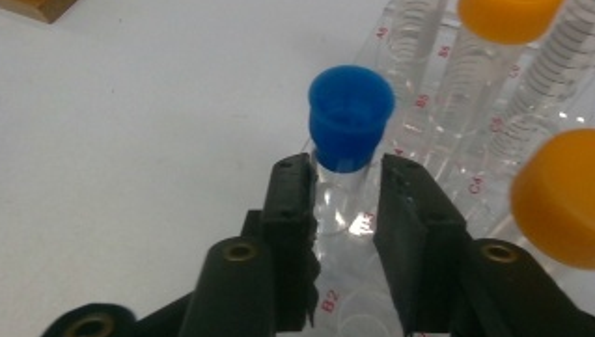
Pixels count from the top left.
How distant is the spot at pixel (429,296) from the spot at pixel (144,259)?
[1] 0.404 metres
[2] 0.147 metres
[3] 0.244 metres
[2]
Determine whether the spot at pixel (463,272) is positioned at a distance of less than 0.05 metres from the camera.
[1] No
[2] Yes
[1]
Between the spot at pixel (144,259) and the spot at pixel (526,80), which is nearer the lens?
[1] the spot at pixel (526,80)
[2] the spot at pixel (144,259)
[1]
From where the camera is, is the spot at pixel (110,49) the more distant one compared to the spot at pixel (429,296)?
[1] Yes
[2] No
[1]
